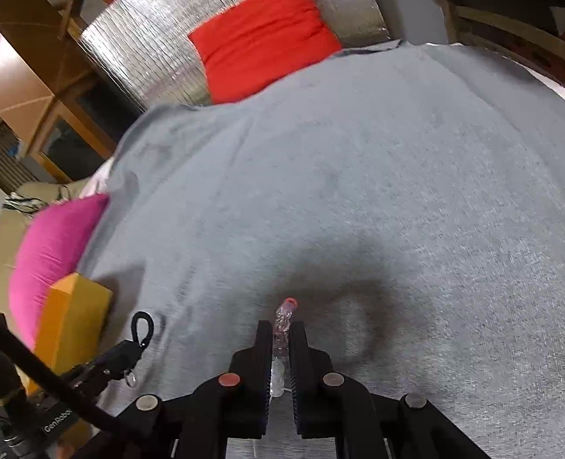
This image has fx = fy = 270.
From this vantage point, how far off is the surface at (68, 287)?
13 inches.
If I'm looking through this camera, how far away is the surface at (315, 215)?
9 inches.
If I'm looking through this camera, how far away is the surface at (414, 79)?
11 inches.
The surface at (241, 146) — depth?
15 inches.
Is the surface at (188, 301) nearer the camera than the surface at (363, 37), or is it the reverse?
The surface at (188, 301).
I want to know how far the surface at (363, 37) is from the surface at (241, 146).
27 inches.
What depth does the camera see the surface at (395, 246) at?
7 inches.
